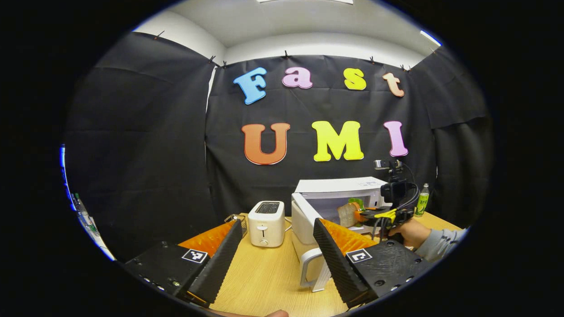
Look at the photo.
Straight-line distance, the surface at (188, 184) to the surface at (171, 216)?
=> 9.4 inches
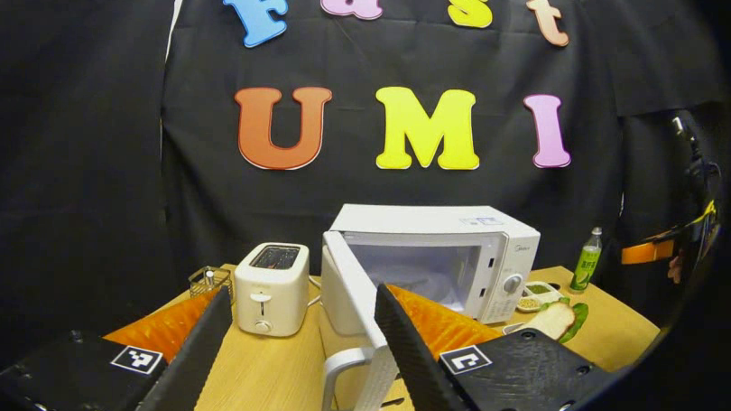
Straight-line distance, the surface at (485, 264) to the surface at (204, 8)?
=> 47.6 inches
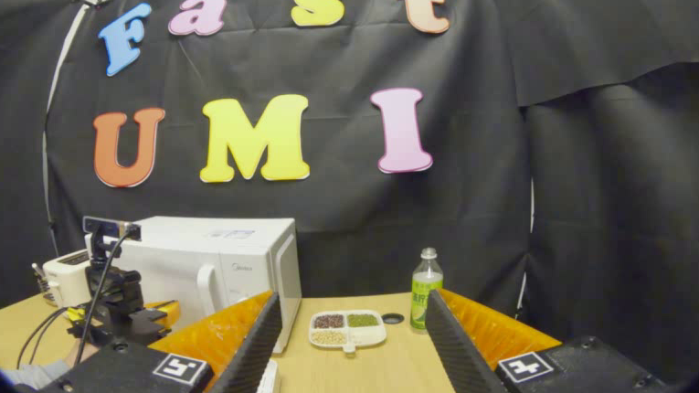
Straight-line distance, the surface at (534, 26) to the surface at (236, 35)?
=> 40.8 inches
